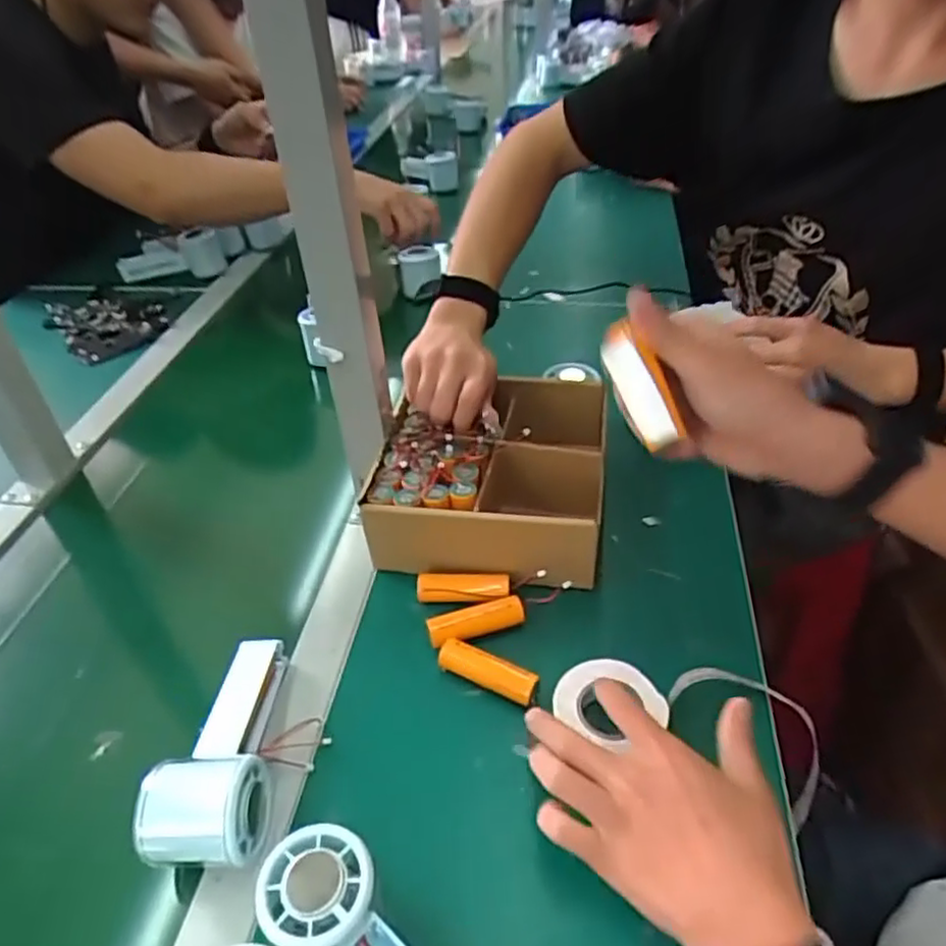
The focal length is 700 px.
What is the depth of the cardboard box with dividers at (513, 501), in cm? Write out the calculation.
Edge pixels: (359, 497), (603, 497)
True size ≈ 21.2 cm
Apparent size = 603 - 359 = 244 px
Distance = focal length × true size / apparent size = 700 × 21.2 / 244 = 60.8 cm
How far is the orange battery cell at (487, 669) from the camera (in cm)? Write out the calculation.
Edge pixels: (439, 648), (534, 693)
True size ≈ 7.2 cm
Apparent size = √((534 - 439)² + (693 - 648)²) = 105 px
Distance = focal length × true size / apparent size = 700 × 7.2 / 105 = 48.0 cm
